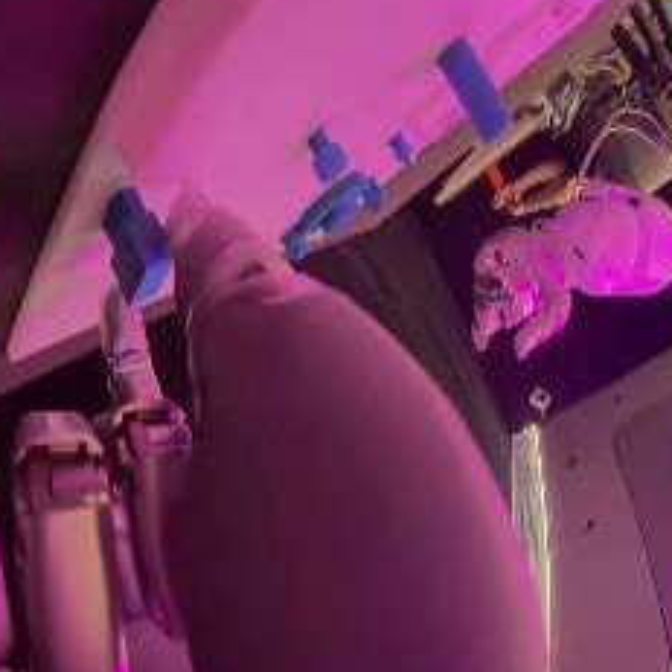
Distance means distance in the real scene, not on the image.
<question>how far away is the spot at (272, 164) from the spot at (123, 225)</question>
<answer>2.3 inches</answer>
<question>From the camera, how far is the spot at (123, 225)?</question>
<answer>4.3 inches</answer>
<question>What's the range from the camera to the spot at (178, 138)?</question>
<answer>3.5 inches</answer>
